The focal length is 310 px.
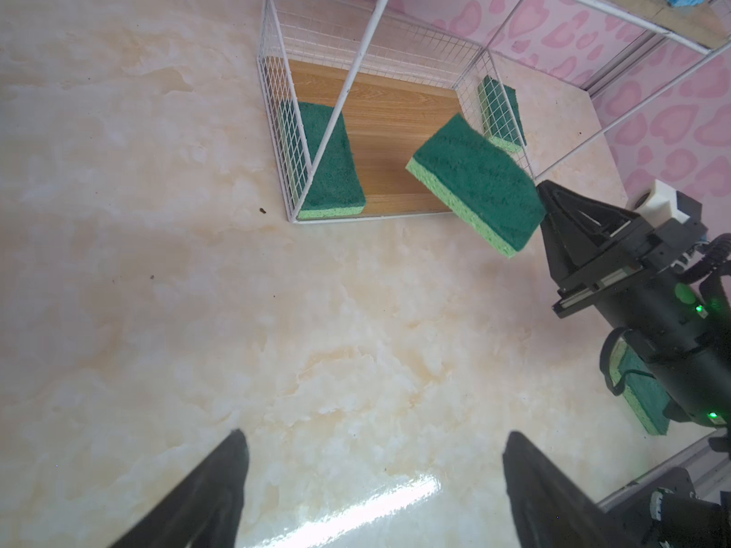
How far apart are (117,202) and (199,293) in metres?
0.097

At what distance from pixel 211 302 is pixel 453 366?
0.852 feet

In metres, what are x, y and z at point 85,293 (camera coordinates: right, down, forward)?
(-0.210, 0.014, 0.238)

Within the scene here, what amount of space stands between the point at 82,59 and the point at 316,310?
0.976ft

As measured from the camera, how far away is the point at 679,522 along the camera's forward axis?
0.367 m

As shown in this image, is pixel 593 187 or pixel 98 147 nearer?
pixel 98 147

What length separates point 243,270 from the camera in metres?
0.288

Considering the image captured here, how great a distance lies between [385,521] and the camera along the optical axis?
27.6 centimetres

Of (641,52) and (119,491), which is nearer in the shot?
(119,491)

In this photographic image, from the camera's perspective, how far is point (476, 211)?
24.4 cm

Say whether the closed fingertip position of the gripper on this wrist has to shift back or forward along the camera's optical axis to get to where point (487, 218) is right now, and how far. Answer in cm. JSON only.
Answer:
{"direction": "forward", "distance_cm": 14.8}

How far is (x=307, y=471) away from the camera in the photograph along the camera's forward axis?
263 millimetres

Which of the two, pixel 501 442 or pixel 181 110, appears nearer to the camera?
pixel 181 110

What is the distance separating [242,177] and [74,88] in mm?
147

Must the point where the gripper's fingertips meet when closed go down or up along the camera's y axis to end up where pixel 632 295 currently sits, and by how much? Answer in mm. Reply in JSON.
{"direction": "up", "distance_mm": 35}

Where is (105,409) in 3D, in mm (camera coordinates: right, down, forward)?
(-184, 90, 225)

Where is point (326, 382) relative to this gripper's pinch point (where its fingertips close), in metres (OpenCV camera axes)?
(-0.039, 0.045, 0.195)

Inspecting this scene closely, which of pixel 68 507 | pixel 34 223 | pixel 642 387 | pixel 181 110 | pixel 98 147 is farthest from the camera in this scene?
pixel 642 387

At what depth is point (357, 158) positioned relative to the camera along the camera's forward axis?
1.186 feet

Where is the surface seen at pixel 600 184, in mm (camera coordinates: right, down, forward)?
(487, -174, 615)

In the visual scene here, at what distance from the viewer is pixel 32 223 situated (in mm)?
237

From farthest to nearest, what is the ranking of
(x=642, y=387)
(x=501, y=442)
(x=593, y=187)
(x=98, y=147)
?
(x=593, y=187) → (x=642, y=387) → (x=501, y=442) → (x=98, y=147)

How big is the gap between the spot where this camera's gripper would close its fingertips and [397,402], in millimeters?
230

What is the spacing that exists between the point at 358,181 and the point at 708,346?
304 mm

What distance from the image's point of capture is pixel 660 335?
213 mm

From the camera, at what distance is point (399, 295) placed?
1.140 feet

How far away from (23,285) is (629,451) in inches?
27.25
